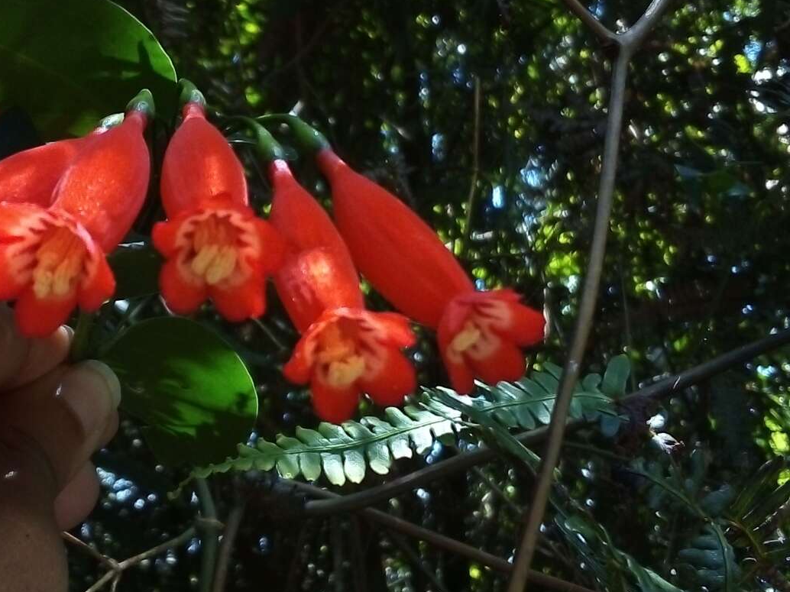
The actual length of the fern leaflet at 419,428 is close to 5 inches.
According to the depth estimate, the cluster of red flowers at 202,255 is 19 inches from the camera.
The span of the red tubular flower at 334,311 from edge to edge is 1 inch.
